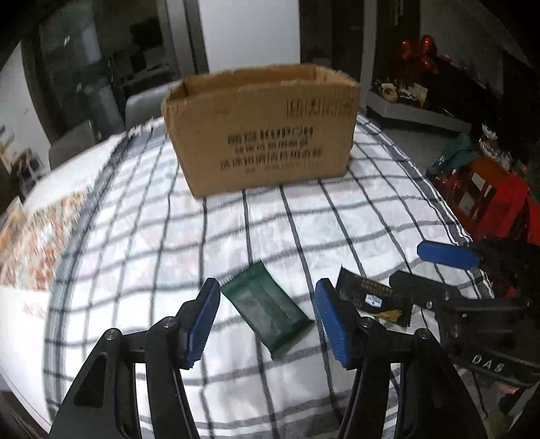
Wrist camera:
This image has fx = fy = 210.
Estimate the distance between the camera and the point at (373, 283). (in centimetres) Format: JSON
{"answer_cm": 18.8}

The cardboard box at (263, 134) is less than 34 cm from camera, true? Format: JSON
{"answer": true}

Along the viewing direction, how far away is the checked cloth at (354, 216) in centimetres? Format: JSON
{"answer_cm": 25.5}

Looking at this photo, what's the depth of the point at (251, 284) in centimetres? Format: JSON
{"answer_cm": 20.1}

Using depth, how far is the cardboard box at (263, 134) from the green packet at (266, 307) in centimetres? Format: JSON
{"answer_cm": 18.7}

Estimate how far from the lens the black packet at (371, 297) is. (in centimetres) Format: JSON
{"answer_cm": 17.9}

